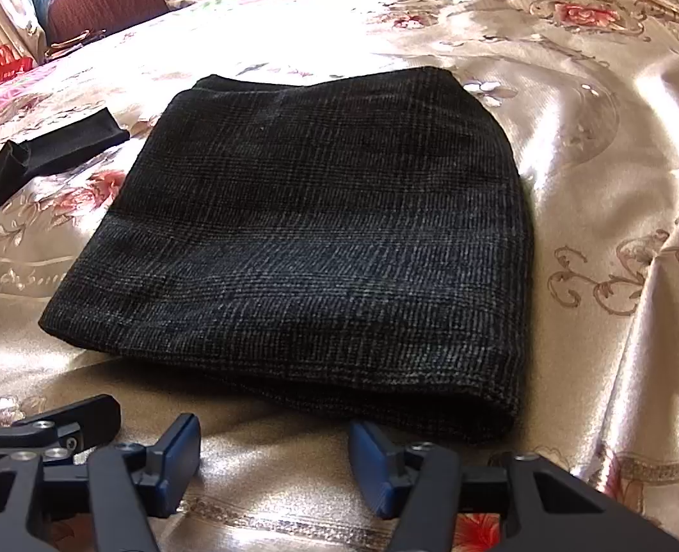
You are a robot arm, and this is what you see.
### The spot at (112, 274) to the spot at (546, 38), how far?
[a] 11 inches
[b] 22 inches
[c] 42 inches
b

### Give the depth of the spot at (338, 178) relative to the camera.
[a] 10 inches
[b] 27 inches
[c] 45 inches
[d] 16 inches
a

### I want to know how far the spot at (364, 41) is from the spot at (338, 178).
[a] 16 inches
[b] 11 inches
a

